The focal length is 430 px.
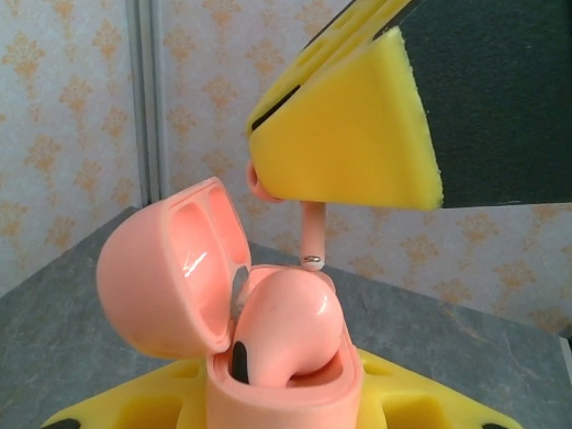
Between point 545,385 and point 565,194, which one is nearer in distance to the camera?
point 565,194

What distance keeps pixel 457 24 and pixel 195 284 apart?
0.198ft

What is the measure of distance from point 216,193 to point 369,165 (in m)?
0.030

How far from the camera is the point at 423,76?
76 millimetres

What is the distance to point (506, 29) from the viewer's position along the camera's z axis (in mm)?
74

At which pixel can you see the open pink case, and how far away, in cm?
(170, 269), 4.6 cm

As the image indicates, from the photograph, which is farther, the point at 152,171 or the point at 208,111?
the point at 152,171

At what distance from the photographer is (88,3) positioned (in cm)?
56.1

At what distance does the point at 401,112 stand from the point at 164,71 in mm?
683

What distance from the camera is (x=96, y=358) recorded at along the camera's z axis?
1.588 feet

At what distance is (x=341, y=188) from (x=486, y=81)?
3.3 centimetres

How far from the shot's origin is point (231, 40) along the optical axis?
24.78 inches

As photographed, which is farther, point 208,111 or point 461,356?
point 208,111

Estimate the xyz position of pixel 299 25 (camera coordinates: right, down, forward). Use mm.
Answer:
(18, -258, 589)

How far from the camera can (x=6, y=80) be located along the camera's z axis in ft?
1.576

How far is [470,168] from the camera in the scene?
8.3cm

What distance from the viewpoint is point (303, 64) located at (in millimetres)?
111

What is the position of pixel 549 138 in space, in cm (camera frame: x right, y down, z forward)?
(5.0, -1.4, 8.3)
